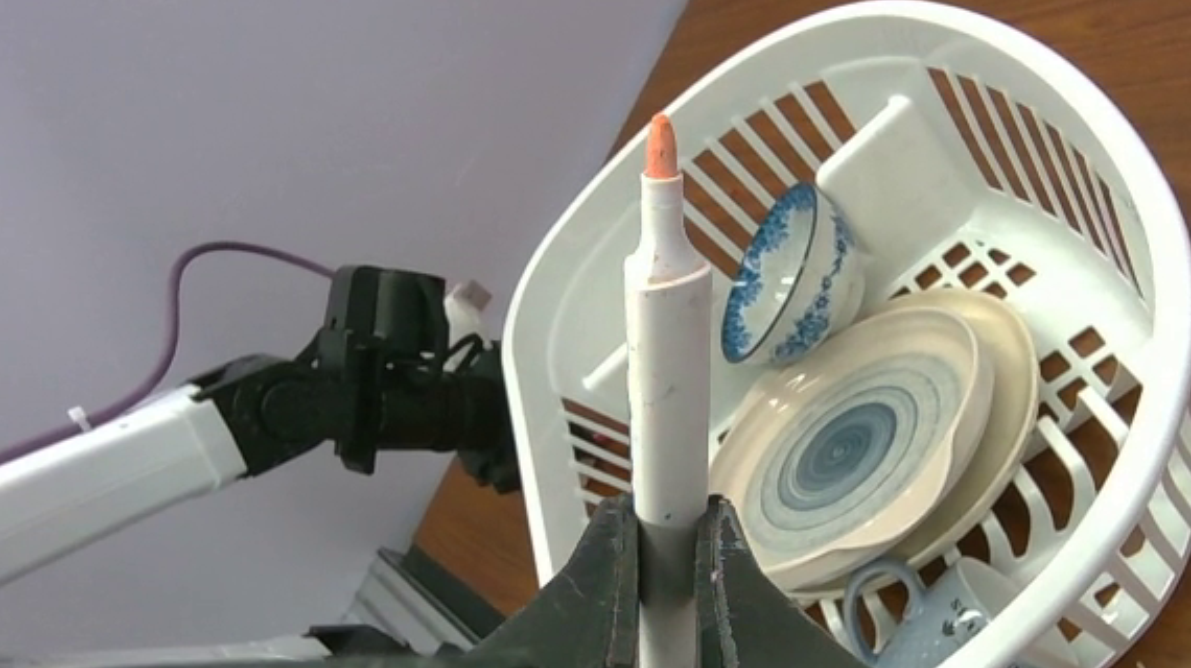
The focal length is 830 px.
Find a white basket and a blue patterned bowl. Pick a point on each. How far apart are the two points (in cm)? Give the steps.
White basket: at (1029, 197), depth: about 45.7 cm
Blue patterned bowl: at (797, 291), depth: about 45.3 cm
Gap in the image plane: about 14.2 cm
Depth gap = 45.7 - 45.3 = 0.4 cm
Distance = sqrt(gap in the image plane^2 + depth gap^2) = sqrt(14.2^2 + 0.4^2) = 14.2 cm
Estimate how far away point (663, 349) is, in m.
0.117
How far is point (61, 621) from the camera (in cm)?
69.8
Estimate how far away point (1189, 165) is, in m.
0.446
